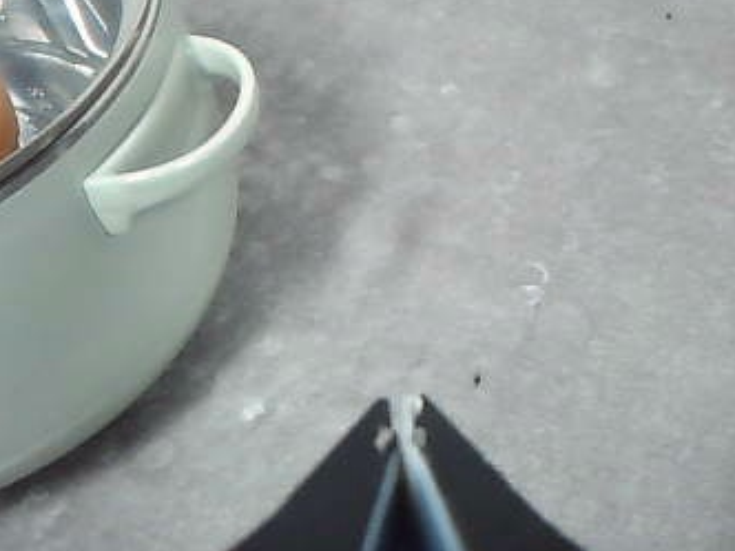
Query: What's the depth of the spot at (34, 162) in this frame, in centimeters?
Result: Roughly 28.5 cm from the viewpoint.
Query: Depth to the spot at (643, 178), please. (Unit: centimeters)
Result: The spot at (643, 178) sits about 43.4 cm away.
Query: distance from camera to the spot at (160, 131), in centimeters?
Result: It's 31.8 cm away.
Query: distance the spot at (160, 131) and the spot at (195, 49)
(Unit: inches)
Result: My estimate is 1.4 in.
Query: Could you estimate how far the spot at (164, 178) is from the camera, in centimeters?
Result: 29.5 cm, roughly.
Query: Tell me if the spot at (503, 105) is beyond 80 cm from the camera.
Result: Nope.
